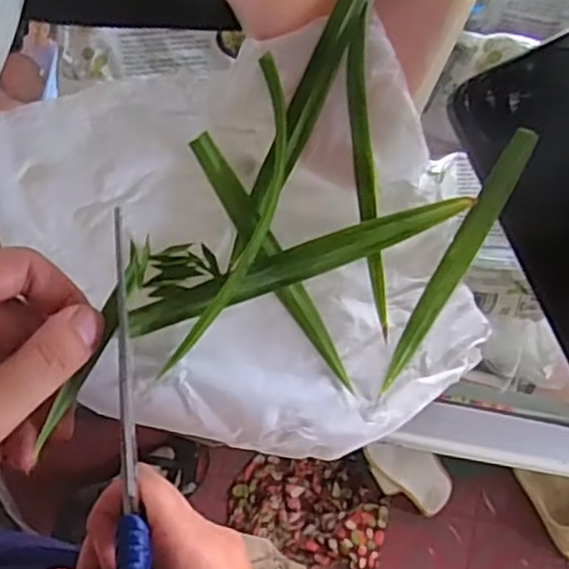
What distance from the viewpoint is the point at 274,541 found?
4.079 feet

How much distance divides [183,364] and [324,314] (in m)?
0.07

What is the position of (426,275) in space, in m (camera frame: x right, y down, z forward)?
(0.063, -0.004, 0.326)

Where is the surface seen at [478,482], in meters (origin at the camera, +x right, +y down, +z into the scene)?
(0.352, 0.360, 1.335)

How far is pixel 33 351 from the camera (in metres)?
0.23

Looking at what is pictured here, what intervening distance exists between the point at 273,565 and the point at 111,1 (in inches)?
43.31

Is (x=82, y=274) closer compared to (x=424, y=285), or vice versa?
(x=82, y=274)

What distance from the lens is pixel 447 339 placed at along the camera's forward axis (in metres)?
0.32

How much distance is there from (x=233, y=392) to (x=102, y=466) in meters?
0.94

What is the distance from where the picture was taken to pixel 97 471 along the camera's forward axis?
1.16 metres

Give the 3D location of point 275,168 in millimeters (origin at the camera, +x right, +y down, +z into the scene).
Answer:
(-4, -49, 308)

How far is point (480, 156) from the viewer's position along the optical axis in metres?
0.33

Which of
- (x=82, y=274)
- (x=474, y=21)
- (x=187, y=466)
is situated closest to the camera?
(x=82, y=274)

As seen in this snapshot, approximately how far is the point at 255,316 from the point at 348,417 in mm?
59

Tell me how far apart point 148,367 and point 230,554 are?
0.263 feet

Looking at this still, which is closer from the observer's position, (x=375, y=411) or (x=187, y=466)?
(x=375, y=411)

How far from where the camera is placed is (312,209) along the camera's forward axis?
0.31m

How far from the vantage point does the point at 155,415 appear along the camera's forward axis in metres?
0.30

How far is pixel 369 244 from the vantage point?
0.30m

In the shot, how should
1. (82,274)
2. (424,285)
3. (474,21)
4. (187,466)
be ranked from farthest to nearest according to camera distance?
(187,466)
(474,21)
(424,285)
(82,274)

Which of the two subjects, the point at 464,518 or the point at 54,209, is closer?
the point at 54,209

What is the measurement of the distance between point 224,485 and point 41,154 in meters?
1.02

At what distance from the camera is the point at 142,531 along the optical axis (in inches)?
9.68
